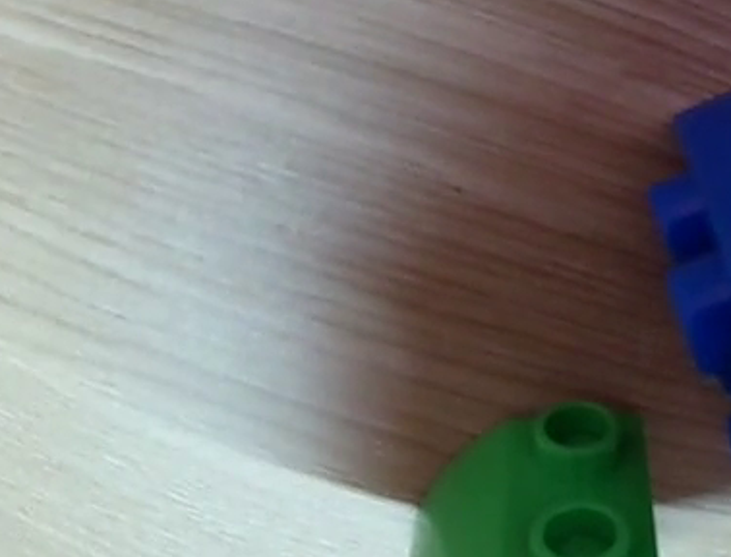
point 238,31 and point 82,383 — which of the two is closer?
point 238,31

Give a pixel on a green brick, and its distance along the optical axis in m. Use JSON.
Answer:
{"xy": [546, 556], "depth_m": 0.075}

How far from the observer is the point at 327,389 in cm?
10.0

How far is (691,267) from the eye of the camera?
57 millimetres

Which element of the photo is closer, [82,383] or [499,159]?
[499,159]

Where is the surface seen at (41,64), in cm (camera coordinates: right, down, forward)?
(-3.9, -2.3, 8.7)

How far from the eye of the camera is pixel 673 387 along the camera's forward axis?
0.089 metres

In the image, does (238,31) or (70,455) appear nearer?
(238,31)

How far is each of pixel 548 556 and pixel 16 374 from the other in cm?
8.0

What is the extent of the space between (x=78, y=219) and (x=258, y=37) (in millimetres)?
34

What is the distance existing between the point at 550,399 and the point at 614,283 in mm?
17

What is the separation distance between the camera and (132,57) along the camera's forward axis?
3.29 inches

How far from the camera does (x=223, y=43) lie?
81mm

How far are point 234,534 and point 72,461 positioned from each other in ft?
0.092

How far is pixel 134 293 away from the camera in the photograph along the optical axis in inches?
3.90

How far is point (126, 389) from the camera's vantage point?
108mm

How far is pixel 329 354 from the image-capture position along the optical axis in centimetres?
9.7

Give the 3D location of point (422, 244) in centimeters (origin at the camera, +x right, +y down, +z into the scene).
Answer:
(0.6, -0.4, 8.7)
